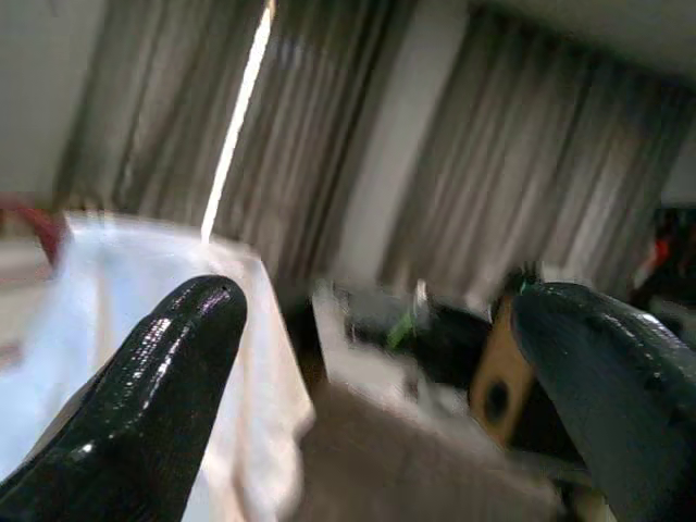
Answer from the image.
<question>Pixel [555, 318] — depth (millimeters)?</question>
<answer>Its depth is about 87 mm.</answer>
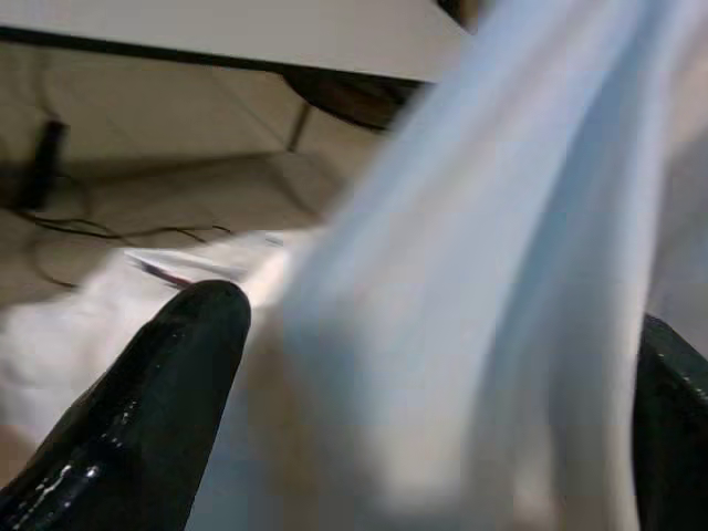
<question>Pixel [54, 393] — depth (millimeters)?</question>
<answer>Its depth is about 201 mm.</answer>
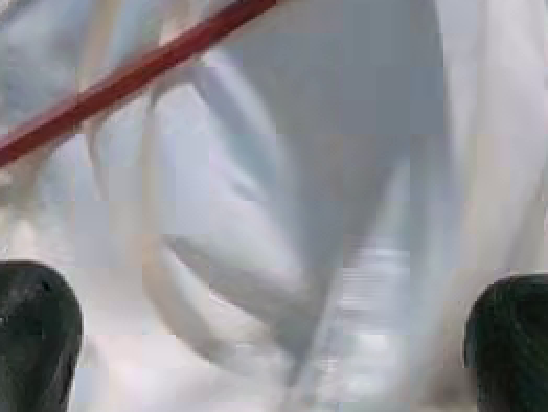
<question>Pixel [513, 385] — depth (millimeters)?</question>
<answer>Its depth is about 95 mm.</answer>
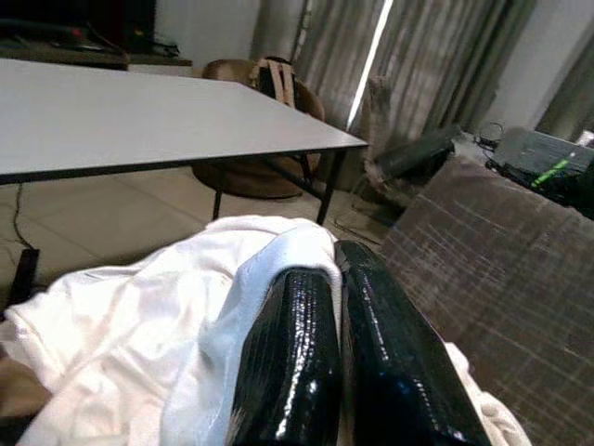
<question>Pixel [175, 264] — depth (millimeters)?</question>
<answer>Its depth is about 370 mm.</answer>
